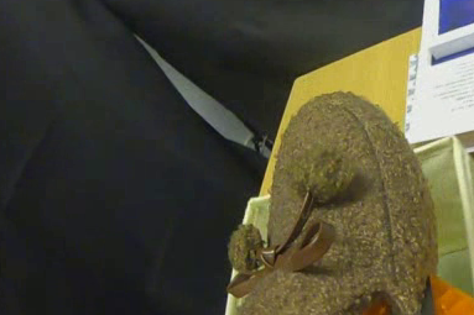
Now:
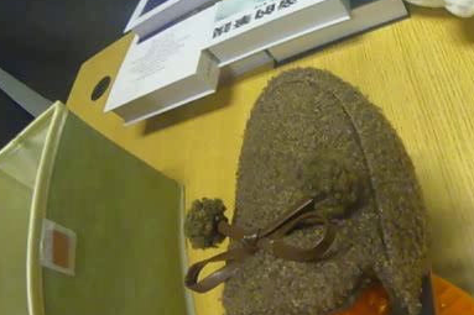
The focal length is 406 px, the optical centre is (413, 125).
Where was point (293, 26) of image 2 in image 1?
out of view
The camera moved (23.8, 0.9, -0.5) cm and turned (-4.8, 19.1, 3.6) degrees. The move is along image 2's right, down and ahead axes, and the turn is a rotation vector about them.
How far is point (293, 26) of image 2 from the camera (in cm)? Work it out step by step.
Same point in image 1: out of view, so can't triangulate
Depth by eye ≈ 38.8 cm
